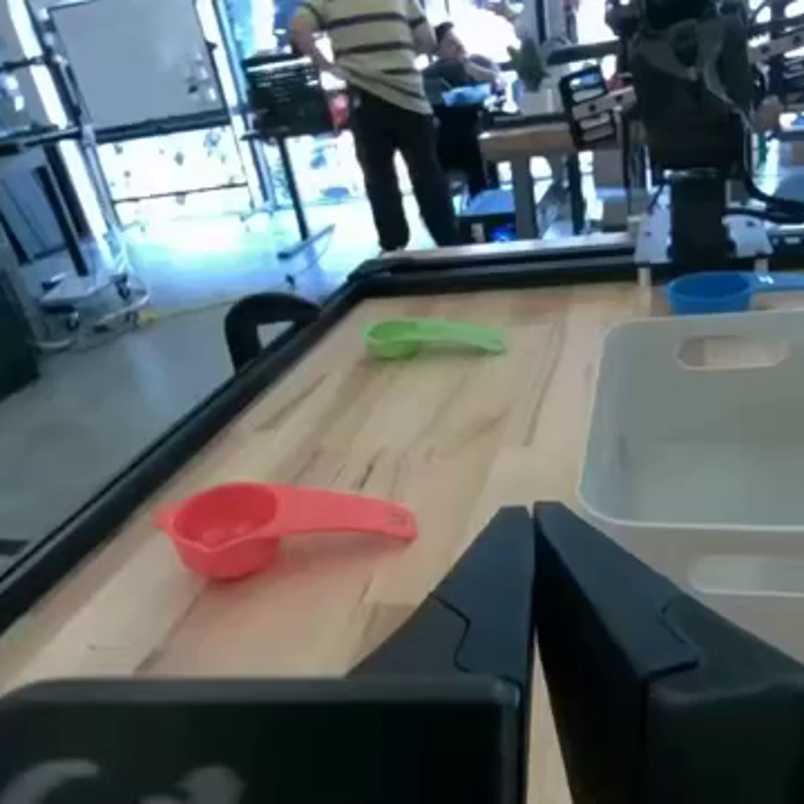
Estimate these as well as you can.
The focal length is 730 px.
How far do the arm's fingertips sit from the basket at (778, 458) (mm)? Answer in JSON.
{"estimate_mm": 355}

